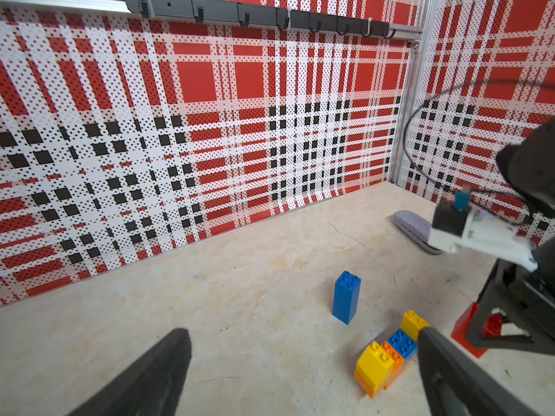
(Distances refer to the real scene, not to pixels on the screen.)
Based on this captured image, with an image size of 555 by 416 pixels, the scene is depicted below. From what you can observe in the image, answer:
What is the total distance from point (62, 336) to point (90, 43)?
17.64 inches

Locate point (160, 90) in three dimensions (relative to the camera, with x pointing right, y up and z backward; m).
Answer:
(-0.223, 0.214, -0.484)

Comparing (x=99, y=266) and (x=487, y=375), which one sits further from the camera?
(x=99, y=266)

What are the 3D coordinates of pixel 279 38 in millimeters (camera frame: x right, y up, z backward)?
(7, 364, -540)

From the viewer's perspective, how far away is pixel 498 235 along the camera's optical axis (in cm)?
21.0

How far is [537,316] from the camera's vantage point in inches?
6.85

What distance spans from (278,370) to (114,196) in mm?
456

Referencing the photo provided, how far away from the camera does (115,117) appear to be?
1.545ft

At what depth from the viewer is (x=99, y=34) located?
0.411 m

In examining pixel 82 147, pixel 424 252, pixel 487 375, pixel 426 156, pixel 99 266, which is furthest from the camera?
pixel 426 156

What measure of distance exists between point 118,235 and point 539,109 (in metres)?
1.034

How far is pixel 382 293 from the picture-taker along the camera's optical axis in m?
0.444

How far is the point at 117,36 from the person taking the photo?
421mm

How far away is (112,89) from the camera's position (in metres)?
0.450

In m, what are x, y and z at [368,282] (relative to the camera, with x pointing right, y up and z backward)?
(0.188, -0.143, -0.469)

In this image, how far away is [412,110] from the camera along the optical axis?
793 mm

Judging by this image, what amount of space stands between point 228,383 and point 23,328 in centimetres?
37.4

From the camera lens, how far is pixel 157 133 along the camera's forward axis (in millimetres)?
516

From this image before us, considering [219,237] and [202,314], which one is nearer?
[202,314]

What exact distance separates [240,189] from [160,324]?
350 millimetres

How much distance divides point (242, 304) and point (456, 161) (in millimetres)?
756

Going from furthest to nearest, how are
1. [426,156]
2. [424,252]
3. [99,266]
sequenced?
1. [426,156]
2. [99,266]
3. [424,252]

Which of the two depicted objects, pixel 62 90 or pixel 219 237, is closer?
pixel 62 90
